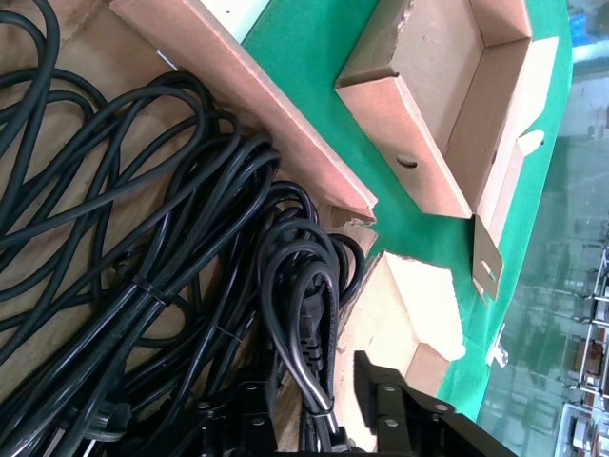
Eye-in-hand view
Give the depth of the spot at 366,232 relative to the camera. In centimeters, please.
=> Approximately 27.3 cm
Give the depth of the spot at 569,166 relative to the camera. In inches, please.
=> Approximately 138.7 in
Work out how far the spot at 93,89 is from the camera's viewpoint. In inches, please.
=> Approximately 6.6 in
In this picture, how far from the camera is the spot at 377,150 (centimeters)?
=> Approximately 31.7 cm
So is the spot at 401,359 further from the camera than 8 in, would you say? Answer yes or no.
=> Yes
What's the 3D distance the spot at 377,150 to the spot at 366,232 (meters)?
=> Approximately 0.084 m
